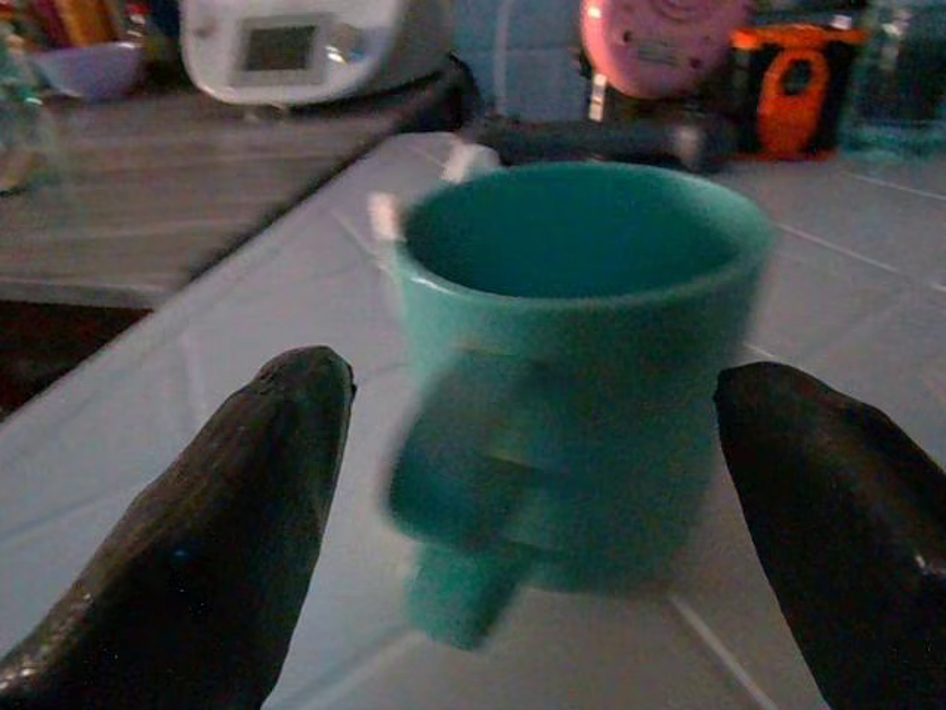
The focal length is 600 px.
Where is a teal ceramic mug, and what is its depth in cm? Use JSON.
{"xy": [577, 311], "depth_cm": 9.6}
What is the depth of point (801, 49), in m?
0.399
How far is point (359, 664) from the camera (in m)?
0.144
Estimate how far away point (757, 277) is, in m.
0.109
